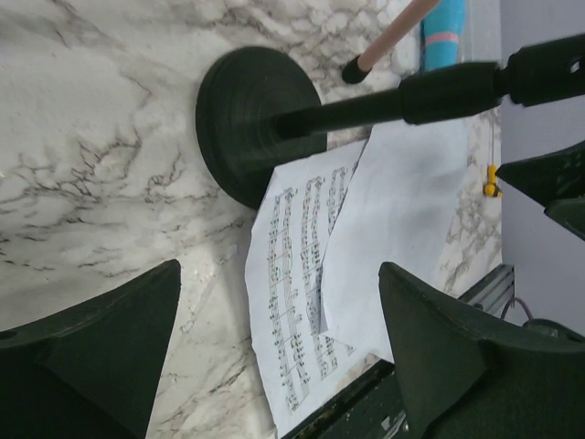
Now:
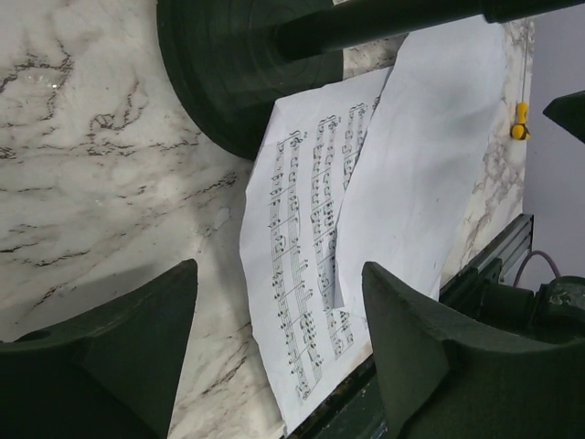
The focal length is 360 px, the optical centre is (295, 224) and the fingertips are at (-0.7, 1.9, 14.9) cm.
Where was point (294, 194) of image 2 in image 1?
[287, 235]
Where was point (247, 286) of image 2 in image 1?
[249, 305]
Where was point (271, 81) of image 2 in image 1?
[272, 153]
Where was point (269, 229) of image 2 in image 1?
[267, 261]
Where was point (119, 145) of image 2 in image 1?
[165, 196]
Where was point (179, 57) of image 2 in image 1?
[209, 138]
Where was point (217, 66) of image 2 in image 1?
[234, 143]
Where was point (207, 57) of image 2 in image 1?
[227, 137]
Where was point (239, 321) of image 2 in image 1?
[241, 334]
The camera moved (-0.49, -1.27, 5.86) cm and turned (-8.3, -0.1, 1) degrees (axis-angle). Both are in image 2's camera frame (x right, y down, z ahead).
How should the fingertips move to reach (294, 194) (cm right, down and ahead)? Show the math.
In image 1: (287, 235)
Lens distortion: small
Without the rotation = (287, 235) rotated by (8.3, 0.1, -1) degrees = (287, 183)
Shift in y = 183 - 194 = -11 px
Pixels from centre = 183 - 224 = -41 px
Depth = (focal length * move down - pixels from centre * move ahead) / shift = (360 * (-1.27) - (-41) * 5.86) / (-11) = (-457.2 - (-240.26)) / (-11) = -216.94 / (-11) = 19.7 cm
Right of the camera = (x - centre x) * depth / focal length = (294 - 295) * 19.7 / 360 = -0.1 cm
Down from the camera = (y - centre y) * depth / focal length = (194 - 224) * 19.7 / 360 = -1.6 cm
From the fingertips = (right, down, depth) - fingertips = (-0.1, -1.6, 19.7) - (-0.7, 1.9, 14.9) = (0.6, -3.5, 4.8) cm
Between the fingers? no
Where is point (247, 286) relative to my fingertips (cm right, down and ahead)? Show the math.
In image 1: (249, 305)
Lens distortion: small
Without the rotation = (249, 305) rotated by (8.3, 0.1, -1) degrees = (252, 252)
Shift in y = 252 - 286 = -34 px
Pixels from centre = 252 - 224 = 28 px
Depth = (focal length * move down - pixels from centre * move ahead) / shift = (360 * (-1.27) - 28 * 5.86) / (-34) = (-457.2 - 164.08) / (-34) = -621.28 / (-34) = 18.3 cm
Right of the camera = (x - centre x) * depth / focal length = (247 - 295) * 18.3 / 360 = -2.4 cm
Down from the camera = (y - centre y) * depth / focal length = (286 - 224) * 18.3 / 360 = 3.2 cm
From the fingertips = (right, down, depth) - fingertips = (-2.4, 3.2, 18.3) - (-0.7, 1.9, 14.9) = (-1.7, 1.3, 3.4) cm
Between the fingers? no
